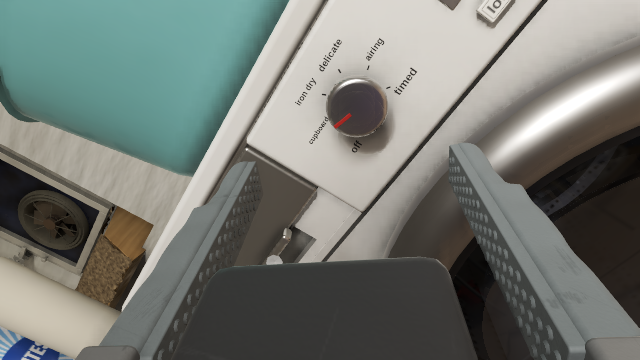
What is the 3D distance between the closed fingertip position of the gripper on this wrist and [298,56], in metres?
0.122

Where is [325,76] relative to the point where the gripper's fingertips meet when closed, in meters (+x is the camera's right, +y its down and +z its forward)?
(-0.010, -0.065, 0.093)

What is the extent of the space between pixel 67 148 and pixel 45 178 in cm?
29.1

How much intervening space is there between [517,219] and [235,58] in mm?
300

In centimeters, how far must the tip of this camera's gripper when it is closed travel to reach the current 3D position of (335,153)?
11.9

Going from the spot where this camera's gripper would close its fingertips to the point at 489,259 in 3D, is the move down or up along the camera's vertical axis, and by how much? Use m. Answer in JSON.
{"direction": "down", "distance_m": 0.027}

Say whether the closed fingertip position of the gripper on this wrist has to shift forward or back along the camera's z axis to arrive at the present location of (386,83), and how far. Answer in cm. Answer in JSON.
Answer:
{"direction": "forward", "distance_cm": 9.2}

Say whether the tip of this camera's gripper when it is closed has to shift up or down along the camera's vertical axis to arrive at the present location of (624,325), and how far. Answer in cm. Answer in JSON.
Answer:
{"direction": "down", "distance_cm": 3.1}

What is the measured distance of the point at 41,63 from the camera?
365mm

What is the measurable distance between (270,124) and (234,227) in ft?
0.515

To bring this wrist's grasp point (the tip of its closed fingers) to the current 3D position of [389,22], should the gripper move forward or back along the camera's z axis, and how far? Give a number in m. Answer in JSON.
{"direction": "forward", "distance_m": 0.075}

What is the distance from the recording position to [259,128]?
0.282 m

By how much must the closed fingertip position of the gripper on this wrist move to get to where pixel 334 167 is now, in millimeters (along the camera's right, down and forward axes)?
(-3, -5, 124)

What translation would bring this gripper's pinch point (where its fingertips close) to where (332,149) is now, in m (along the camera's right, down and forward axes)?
(-0.005, -0.018, 0.117)

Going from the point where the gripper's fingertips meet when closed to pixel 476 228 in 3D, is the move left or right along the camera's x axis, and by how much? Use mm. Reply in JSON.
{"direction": "right", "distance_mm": 37}

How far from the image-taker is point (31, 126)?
1.070m

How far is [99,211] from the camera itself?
133.5 cm

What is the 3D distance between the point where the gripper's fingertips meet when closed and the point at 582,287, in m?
0.099

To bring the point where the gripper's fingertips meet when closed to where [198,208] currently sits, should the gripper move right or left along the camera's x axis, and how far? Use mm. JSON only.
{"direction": "left", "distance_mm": 56}

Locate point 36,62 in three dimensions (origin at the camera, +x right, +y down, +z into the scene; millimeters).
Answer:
(-265, -110, 365)
